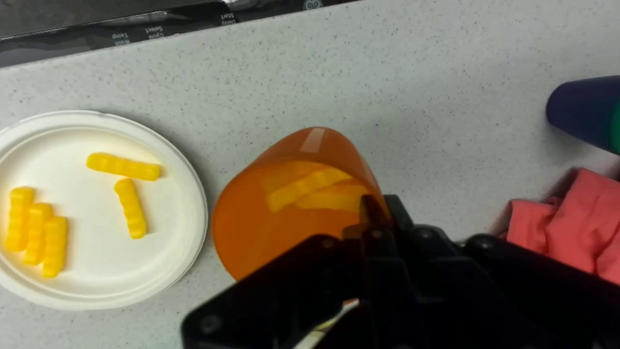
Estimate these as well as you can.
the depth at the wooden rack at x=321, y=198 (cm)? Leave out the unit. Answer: Can't see any wooden rack
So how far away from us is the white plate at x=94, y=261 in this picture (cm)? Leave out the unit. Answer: 31.3
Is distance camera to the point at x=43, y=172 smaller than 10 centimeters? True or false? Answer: False
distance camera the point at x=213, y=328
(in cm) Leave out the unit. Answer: 8.4
